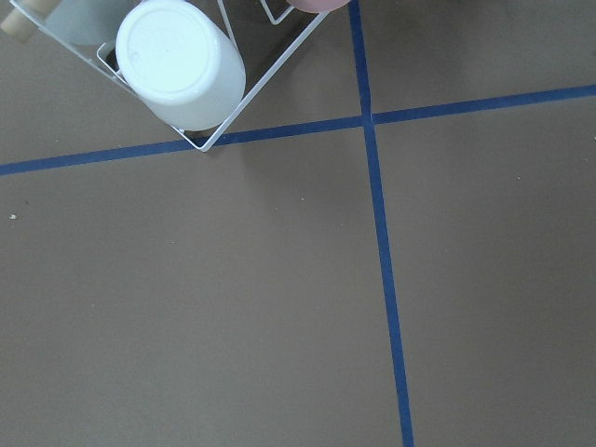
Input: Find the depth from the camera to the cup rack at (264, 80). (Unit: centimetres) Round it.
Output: The cup rack at (264, 80) is at a depth of 39 centimetres.
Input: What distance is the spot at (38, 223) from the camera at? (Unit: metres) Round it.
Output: The spot at (38, 223) sits 0.41 metres from the camera.
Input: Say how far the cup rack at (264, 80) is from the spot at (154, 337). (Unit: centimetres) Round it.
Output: The cup rack at (264, 80) and the spot at (154, 337) are 26 centimetres apart.
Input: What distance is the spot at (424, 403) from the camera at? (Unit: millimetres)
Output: The distance from the camera to the spot at (424, 403) is 390 millimetres.
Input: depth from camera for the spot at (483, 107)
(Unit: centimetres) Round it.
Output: The camera sees the spot at (483, 107) at a depth of 39 centimetres.
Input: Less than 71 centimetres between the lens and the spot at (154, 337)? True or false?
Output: True
